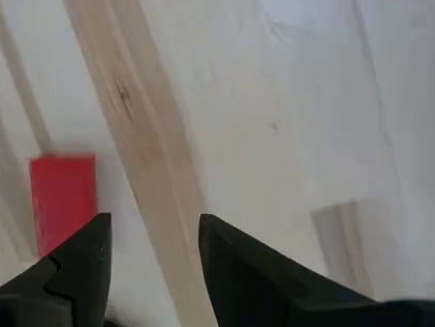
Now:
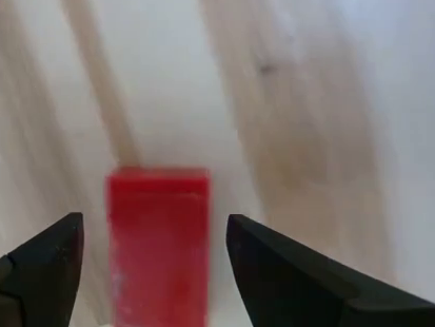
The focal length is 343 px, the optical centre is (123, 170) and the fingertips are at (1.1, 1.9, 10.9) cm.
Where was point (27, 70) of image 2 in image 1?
out of view
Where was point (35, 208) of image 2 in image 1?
out of view
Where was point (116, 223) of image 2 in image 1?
[35, 186]
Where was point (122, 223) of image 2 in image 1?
[39, 186]
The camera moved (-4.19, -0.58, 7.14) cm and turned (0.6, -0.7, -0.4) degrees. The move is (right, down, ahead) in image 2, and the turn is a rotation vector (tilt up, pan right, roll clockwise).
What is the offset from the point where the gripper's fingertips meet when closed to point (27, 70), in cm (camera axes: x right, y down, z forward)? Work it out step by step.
Match in image 1: out of view, so can't triangulate
Depth by eye: about 12.0 cm
Right of the camera = (x - centre x) * depth / focal length = (27 - 123) * 12.0 / 343 = -3.4 cm
Down from the camera = (y - centre y) * depth / focal length = (70 - 170) * 12.0 / 343 = -3.5 cm
From the fingertips = (right, down, depth) - fingertips = (-3.4, -3.5, 12.0) - (1.1, 1.9, 10.9) = (-4.5, -5.4, 1.1) cm
Is that point where the fingertips would close? no
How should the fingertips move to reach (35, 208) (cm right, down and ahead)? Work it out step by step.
Match in image 1: out of view, so can't triangulate
Depth by eye: about 13.3 cm
Right of the camera = (x - centre x) * depth / focal length = (35 - 123) * 13.3 / 343 = -3.4 cm
Down from the camera = (y - centre y) * depth / focal length = (208 - 170) * 13.3 / 343 = 1.5 cm
From the fingertips = (right, down, depth) - fingertips = (-3.4, 1.5, 13.3) - (1.1, 1.9, 10.9) = (-4.5, -0.4, 2.4) cm
Is that point where the fingertips would close? no
